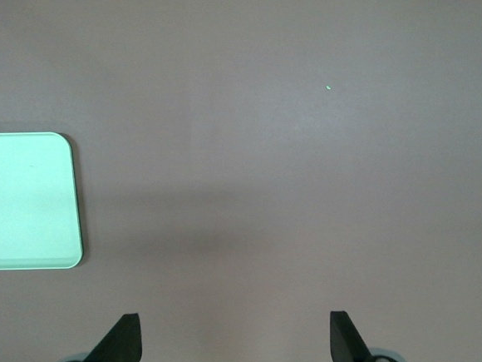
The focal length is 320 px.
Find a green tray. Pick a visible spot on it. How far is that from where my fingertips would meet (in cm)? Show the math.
Where the fingertips would meet: at (236, 318), depth ≈ 16.4 cm
Green tray: at (34, 220), depth ≈ 62.5 cm
Ahead = object depth - fingertip depth = 62.5 - 16.4 = 46.1 cm
Right of the fingertips ≈ -42.6 cm
Down from the fingertips ≈ -2.2 cm
Straight-line distance = √(ahead² + right² + down²) = √(46.1² + (-42.6)² + (-2.2)²) = 62.8 cm
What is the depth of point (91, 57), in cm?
57.5
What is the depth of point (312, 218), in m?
0.628
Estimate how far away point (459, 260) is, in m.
0.643
